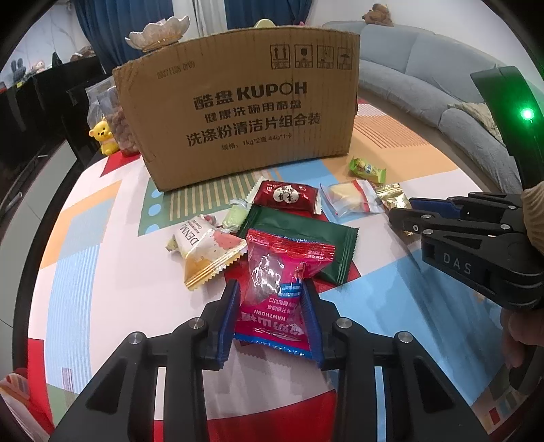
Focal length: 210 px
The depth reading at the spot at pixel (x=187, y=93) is 14 cm.
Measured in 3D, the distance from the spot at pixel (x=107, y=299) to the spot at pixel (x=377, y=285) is 23 cm.
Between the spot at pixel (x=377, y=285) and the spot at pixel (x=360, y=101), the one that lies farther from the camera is the spot at pixel (x=360, y=101).
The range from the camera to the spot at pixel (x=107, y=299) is 14 cm.
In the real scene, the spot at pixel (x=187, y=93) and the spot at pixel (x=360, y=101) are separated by 42 cm, point to point.
